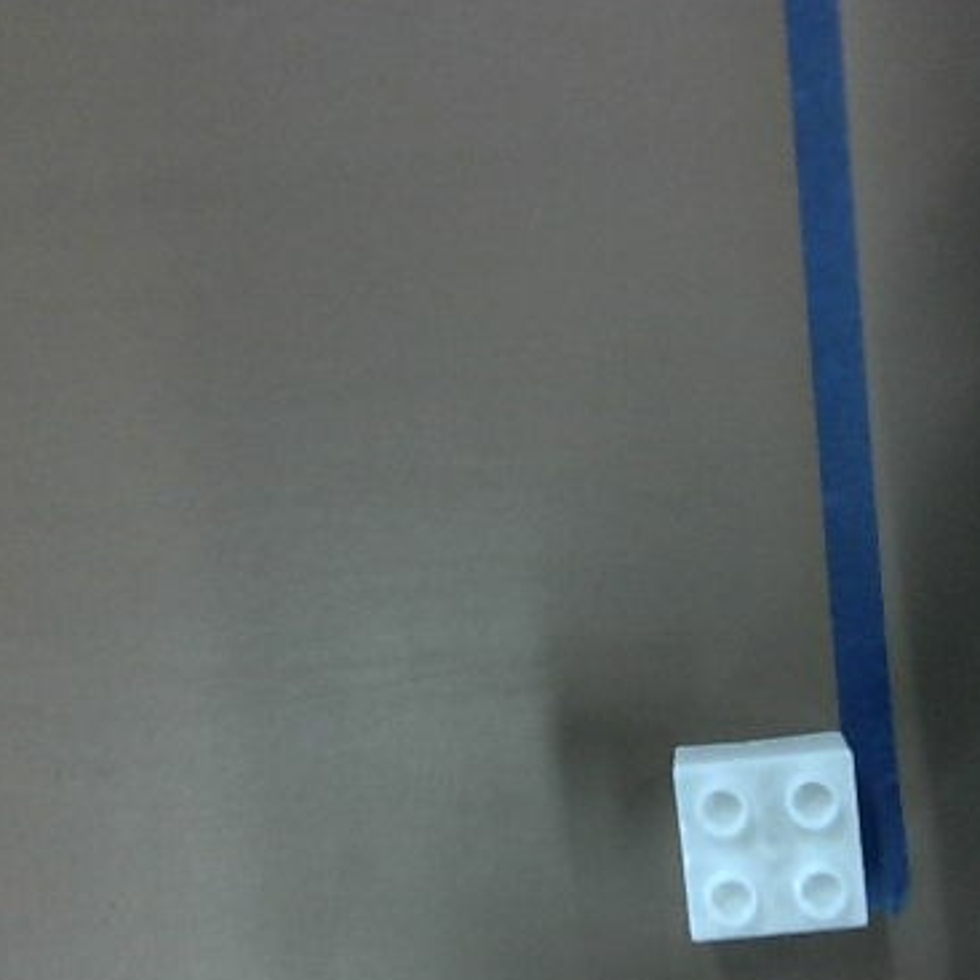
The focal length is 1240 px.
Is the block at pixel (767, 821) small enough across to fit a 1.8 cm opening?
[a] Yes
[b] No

[b]

